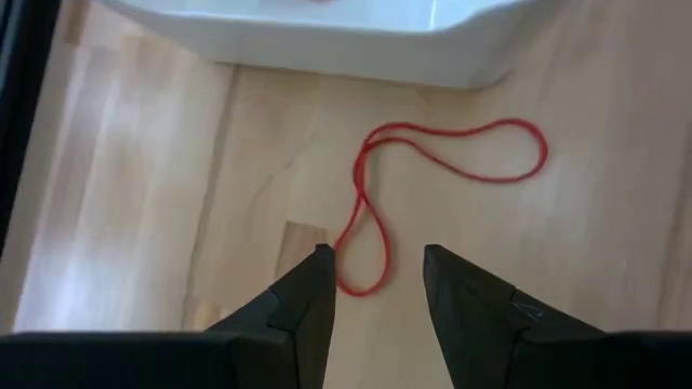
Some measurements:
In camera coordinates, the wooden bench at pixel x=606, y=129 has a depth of 0.15 metres.
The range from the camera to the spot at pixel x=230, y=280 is 0.18 metres.
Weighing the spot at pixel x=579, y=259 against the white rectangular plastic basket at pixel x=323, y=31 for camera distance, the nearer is the white rectangular plastic basket at pixel x=323, y=31.
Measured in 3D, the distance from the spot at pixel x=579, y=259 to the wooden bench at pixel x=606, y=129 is 0.06 metres.
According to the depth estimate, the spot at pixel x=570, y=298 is 0.15 metres from the camera.
